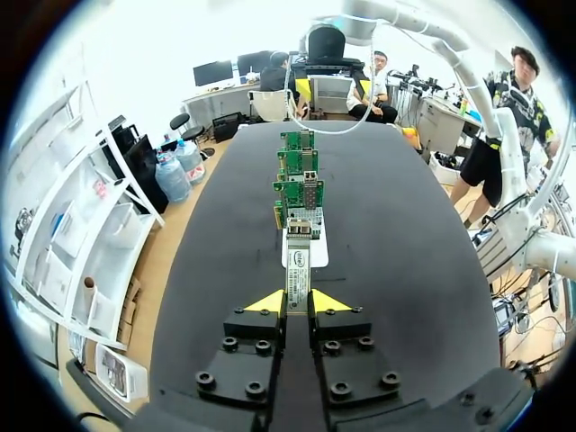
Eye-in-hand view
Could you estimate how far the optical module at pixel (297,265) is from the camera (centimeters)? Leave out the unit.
11.0
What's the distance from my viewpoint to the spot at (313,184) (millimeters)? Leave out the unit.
220
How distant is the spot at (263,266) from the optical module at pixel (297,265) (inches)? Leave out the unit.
8.9
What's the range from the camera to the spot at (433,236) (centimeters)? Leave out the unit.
33.5
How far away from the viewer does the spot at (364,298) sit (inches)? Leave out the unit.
10.7
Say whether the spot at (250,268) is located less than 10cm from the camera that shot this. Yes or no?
no
